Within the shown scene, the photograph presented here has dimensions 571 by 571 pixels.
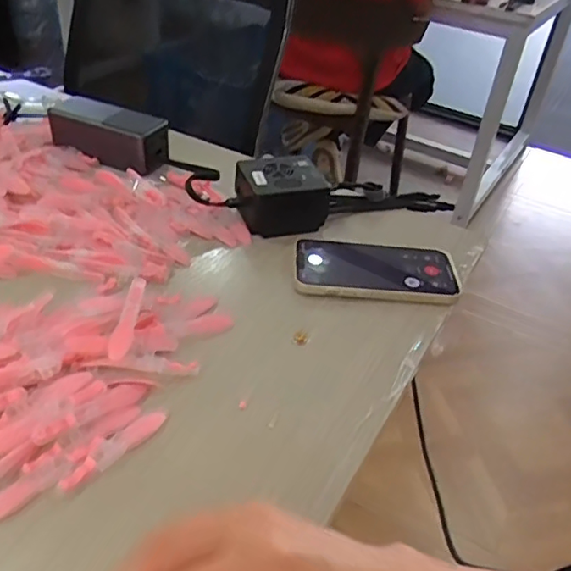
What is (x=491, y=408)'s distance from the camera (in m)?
1.39

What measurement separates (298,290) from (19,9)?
2611 mm

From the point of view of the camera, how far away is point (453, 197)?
7.378ft

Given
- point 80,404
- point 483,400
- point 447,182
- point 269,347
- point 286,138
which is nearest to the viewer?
point 80,404

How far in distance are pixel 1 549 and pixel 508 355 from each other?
1.39 m

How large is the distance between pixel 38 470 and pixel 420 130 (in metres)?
2.36

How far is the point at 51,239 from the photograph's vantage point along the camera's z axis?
51.1 centimetres

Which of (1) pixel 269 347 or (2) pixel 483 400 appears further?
(2) pixel 483 400

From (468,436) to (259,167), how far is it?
98.4 centimetres

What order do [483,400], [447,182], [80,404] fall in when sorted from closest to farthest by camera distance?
1. [80,404]
2. [483,400]
3. [447,182]

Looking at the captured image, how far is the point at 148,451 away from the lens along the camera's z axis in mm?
368

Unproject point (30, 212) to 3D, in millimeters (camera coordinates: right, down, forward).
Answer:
(-234, -67, 535)

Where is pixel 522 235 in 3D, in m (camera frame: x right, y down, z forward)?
(0.816, -0.174, 2.010)

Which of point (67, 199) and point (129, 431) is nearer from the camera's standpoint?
point (129, 431)

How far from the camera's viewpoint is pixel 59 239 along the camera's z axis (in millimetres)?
512

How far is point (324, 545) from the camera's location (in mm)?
233

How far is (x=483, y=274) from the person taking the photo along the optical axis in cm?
183.2

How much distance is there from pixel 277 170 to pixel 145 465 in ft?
1.02

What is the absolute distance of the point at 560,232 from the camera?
2055 mm

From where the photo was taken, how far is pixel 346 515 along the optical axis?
1.15 m

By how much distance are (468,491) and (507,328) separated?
517mm

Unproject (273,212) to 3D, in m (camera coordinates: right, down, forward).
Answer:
(-0.011, -0.068, 0.544)

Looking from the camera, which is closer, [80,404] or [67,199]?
[80,404]
